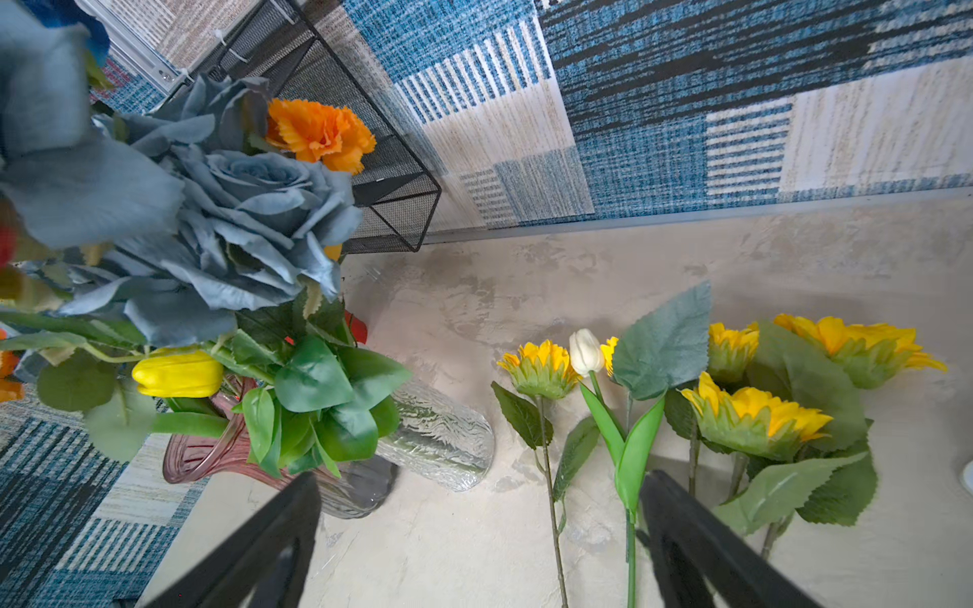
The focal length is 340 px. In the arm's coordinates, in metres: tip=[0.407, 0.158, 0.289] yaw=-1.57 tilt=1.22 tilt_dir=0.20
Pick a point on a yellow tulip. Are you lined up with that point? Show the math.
Yellow tulip: at (179, 374)
Going straight down, the gripper lands at: (635, 575)
Error right in the image ≈ -0.208 m
Error up in the image ≈ 0.081 m
Image right, in the arm's axes = (cos(yaw), sin(yaw)) = (cos(-1.57), sin(-1.57)) = (0.001, -1.000)
Image up, in the arm's axes = (-sin(yaw), cos(yaw)) = (1.000, 0.001)
Move = error right · image right + error up · image up = -0.208 · (0.001, -1.000) + 0.081 · (1.000, 0.001) = (0.081, 0.208) m
Target = tip + move = (0.407, 0.158) + (0.081, 0.208) = (0.488, 0.366) m
Distance to move = √(0.081² + 0.208²) = 0.223 m
Lined up (within 0.02 m)? 0.223 ≥ 0.02, so no
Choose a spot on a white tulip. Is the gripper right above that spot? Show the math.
White tulip: at (586, 351)
Going straight down, the gripper lands at: (635, 575)
Error right in the image ≈ 0.006 m, after correcting for the viewing angle (in raw pixels, the point is left of the landing spot)
Error up in the image ≈ 0.165 m
Image right, in the arm's axes = (cos(yaw), sin(yaw)) = (cos(-1.57), sin(-1.57)) = (0.001, -1.000)
Image up, in the arm's axes = (-sin(yaw), cos(yaw)) = (1.000, 0.001)
Move = error right · image right + error up · image up = 0.006 · (0.001, -1.000) + 0.165 · (1.000, 0.001) = (0.165, -0.006) m
Target = tip + move = (0.407, 0.158) + (0.165, -0.006) = (0.572, 0.152) m
Distance to move = √(0.165² + (-0.006)²) = 0.165 m
Lined up (within 0.02 m)? 0.165 ≥ 0.02, so no
